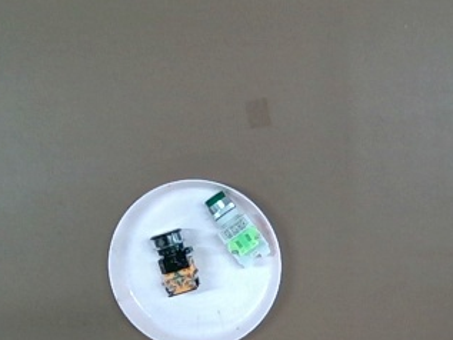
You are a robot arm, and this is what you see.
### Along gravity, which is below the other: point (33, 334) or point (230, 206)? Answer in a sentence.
Of point (33, 334) and point (230, 206), point (33, 334) is lower.

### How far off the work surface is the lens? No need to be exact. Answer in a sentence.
The lens's height over the work surface is 60 cm.

